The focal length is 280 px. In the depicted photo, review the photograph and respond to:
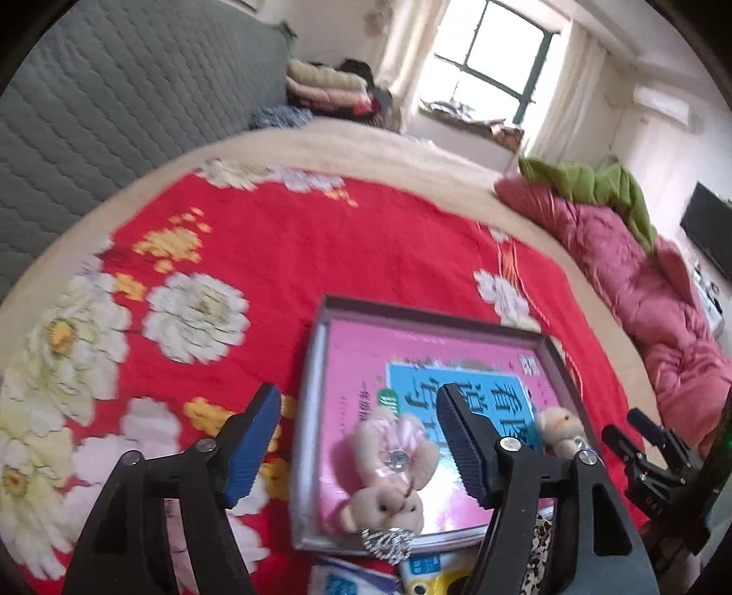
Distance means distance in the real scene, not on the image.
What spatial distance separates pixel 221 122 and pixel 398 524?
1.06 m

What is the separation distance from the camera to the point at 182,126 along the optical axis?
1.655ft

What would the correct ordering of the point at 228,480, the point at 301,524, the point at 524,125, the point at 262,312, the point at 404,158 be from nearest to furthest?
the point at 228,480 < the point at 301,524 < the point at 262,312 < the point at 404,158 < the point at 524,125

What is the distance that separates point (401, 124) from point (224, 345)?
245.7cm

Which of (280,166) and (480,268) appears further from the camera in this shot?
(280,166)

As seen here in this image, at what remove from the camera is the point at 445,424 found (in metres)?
0.10

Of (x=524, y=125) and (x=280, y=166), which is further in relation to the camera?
(x=524, y=125)

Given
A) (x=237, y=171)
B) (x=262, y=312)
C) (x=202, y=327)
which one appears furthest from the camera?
(x=237, y=171)

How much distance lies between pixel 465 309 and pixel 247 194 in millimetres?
381

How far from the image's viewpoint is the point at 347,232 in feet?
1.32

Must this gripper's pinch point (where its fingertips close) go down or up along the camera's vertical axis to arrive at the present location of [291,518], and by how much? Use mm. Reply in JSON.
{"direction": "down", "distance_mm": 81}

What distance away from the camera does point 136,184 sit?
15.46 inches

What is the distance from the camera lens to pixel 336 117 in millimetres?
1370

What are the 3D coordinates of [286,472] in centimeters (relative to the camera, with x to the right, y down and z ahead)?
(-5.3, 11.2, 17.3)

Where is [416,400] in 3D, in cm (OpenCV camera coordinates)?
(5.0, 7.8, 24.4)

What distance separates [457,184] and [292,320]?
859 mm

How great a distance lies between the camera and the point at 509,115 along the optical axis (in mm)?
2504

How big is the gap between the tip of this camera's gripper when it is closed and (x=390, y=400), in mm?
118

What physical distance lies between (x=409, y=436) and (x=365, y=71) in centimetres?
261.4

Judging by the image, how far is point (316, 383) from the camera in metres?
0.23

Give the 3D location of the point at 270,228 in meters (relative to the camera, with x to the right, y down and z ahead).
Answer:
(-0.125, -0.118, 0.363)

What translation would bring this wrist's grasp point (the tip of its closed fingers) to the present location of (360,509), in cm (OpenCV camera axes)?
(0.0, 8.0, 0.7)

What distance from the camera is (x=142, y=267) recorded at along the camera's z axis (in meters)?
0.24

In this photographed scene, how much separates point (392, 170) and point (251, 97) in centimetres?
70.4

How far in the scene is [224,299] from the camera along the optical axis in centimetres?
25.8

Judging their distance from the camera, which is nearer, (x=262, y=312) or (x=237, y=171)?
(x=262, y=312)

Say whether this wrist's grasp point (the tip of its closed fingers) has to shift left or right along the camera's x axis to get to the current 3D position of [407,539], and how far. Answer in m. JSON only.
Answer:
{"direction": "right", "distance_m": 0.027}
